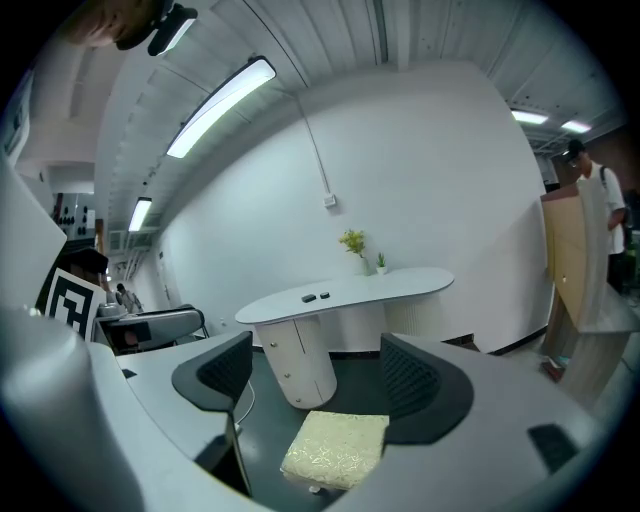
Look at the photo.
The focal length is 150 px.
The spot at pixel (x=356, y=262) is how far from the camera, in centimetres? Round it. ~106 cm
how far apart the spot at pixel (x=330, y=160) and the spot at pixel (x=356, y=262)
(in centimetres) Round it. ~79 cm
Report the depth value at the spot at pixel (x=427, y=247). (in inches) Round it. ~34 in
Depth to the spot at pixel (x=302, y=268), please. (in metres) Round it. ~1.21 m
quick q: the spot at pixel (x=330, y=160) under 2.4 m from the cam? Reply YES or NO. YES
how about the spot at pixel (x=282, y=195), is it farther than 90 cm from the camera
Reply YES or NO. YES
